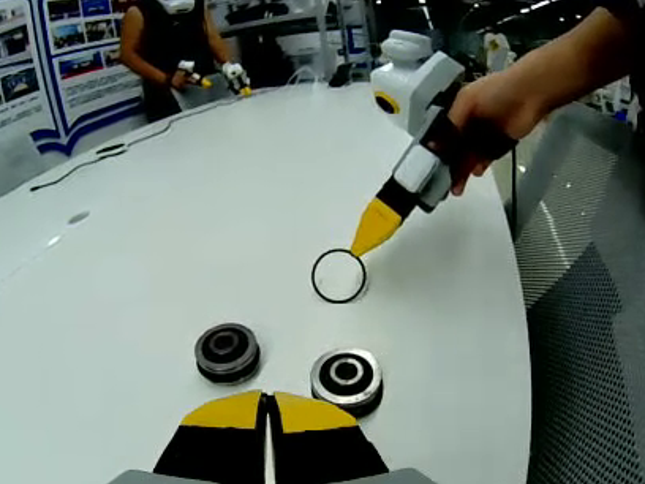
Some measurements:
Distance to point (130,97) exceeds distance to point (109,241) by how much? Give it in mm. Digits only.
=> 1791
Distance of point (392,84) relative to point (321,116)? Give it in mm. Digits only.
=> 651
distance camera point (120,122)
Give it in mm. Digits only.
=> 2147
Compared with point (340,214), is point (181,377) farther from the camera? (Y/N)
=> N
